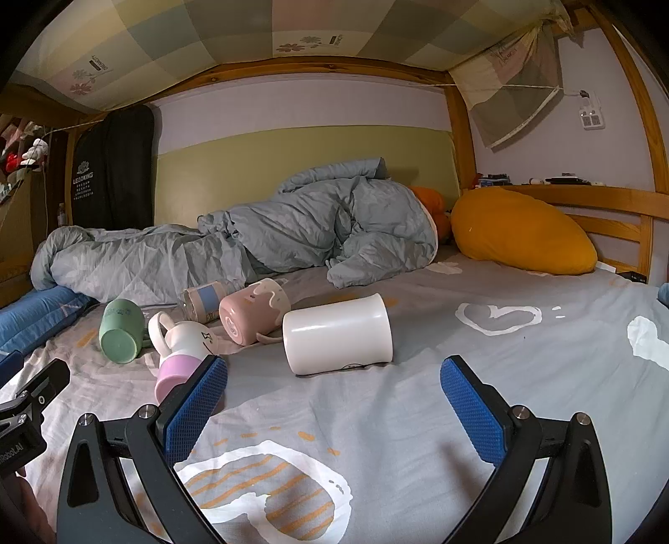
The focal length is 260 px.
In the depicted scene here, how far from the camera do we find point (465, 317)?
344mm

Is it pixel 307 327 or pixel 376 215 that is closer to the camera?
pixel 307 327

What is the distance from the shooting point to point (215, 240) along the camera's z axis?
671 millimetres

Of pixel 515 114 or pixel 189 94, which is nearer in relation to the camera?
pixel 515 114

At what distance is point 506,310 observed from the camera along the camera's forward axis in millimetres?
335

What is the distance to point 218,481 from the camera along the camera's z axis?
0.14 m

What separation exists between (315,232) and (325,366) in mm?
538

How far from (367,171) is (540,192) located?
26.39 inches

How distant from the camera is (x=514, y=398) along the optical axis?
6.75 inches

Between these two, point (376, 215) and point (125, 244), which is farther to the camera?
point (376, 215)

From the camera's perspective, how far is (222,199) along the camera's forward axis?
3.119 ft

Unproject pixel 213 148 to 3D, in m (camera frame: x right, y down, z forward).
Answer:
(-0.504, -0.557, 0.886)

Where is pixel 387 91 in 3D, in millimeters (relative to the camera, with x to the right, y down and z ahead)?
(256, -905, 960)

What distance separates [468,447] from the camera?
0.463ft

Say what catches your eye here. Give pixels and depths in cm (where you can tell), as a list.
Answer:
- wooden bed rail (586, 197)
- pink mug (253, 310): 35.5 cm
- white cup (338, 333): 25.8 cm
- green cup (121, 329): 29.3 cm
- handle (154, 337): 21.8 cm
- blue label (206, 299): 45.7 cm

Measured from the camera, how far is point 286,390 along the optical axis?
24.6 cm

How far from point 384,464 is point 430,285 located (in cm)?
42.3

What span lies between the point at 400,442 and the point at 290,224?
2.101 ft
